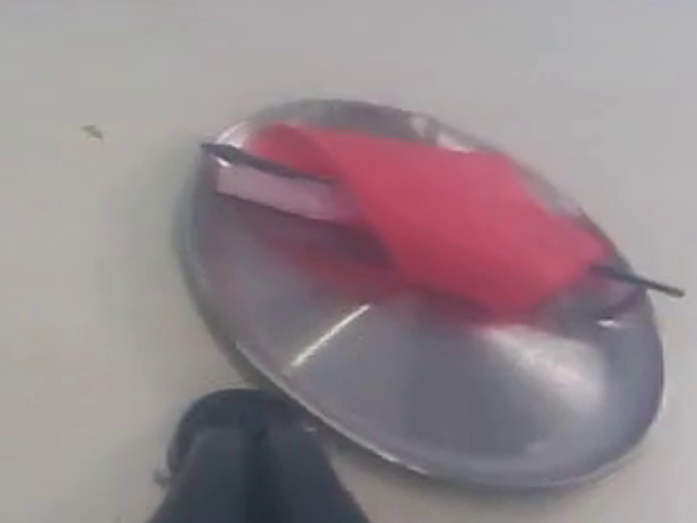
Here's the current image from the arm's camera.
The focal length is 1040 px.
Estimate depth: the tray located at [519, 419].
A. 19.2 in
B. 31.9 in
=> A. 19.2 in
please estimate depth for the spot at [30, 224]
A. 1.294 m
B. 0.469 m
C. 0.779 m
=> B. 0.469 m
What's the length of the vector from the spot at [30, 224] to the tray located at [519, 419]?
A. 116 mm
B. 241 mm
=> B. 241 mm
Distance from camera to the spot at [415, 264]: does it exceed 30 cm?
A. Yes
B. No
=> A. Yes
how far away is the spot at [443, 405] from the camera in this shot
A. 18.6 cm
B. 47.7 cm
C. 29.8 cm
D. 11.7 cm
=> B. 47.7 cm
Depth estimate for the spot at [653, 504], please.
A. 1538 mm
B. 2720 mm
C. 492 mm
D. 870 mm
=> C. 492 mm
